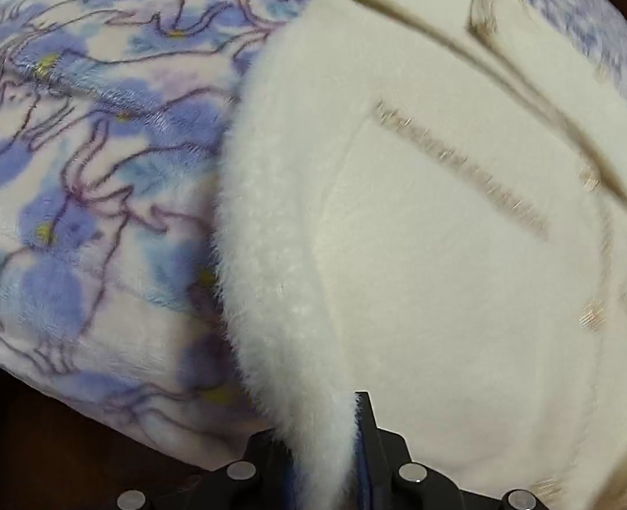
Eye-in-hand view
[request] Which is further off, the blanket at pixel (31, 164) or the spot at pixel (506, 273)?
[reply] It's the spot at pixel (506, 273).
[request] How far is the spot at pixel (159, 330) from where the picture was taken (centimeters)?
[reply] 14.9 centimeters or so.
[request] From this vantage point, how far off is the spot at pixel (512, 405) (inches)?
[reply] That's 7.0 inches.
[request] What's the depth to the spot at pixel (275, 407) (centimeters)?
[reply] Its depth is about 9.5 centimeters.
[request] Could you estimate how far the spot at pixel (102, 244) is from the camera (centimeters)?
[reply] The camera is 15.4 centimeters from the spot at pixel (102, 244).
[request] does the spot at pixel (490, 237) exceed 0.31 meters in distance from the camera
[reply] Nope.
